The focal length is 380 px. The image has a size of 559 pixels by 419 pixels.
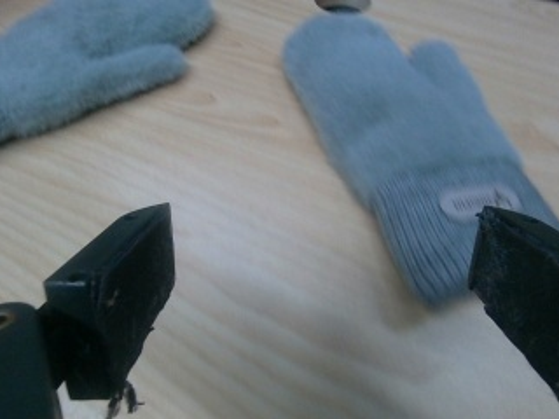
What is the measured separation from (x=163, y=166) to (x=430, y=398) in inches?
7.16

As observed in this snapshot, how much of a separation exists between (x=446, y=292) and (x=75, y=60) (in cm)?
25.3

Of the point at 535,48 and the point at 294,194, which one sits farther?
the point at 535,48

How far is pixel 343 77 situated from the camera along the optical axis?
0.226 metres

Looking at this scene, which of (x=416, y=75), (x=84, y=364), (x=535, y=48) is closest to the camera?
(x=84, y=364)

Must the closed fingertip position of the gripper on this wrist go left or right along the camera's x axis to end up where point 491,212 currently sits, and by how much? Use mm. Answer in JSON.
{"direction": "right", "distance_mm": 39}

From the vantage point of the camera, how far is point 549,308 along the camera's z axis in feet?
0.229

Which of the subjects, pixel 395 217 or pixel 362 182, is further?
pixel 362 182

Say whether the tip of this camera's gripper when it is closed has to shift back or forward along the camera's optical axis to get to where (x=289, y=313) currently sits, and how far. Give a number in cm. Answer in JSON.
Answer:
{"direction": "forward", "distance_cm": 6.4}

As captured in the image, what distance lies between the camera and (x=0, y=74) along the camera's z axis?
0.231 metres

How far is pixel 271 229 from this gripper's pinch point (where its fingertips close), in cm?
9.1

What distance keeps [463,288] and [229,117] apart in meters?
0.172

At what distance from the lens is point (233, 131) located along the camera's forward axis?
0.797 ft

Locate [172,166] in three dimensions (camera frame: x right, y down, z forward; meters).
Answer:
(-0.064, -0.025, 0.226)

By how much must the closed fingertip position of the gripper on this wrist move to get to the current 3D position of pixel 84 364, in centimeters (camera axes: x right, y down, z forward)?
(-4.5, 2.1, -4.5)

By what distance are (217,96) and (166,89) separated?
37mm

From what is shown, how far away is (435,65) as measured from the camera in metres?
0.240

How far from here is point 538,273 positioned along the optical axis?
72 millimetres

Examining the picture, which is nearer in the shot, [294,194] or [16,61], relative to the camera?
[294,194]

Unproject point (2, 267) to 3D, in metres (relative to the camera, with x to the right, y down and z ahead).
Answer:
(-0.138, 0.029, 0.190)

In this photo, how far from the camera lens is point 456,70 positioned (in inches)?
9.33

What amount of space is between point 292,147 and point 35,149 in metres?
0.159

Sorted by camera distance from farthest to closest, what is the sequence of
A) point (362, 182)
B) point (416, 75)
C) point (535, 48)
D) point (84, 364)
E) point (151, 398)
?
point (535, 48)
point (416, 75)
point (362, 182)
point (151, 398)
point (84, 364)

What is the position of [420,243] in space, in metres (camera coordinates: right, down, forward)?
(0.061, 0.015, 0.164)

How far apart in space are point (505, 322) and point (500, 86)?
244 mm

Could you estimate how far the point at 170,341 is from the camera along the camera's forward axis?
169 millimetres

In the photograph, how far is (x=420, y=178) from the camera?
7.08 inches
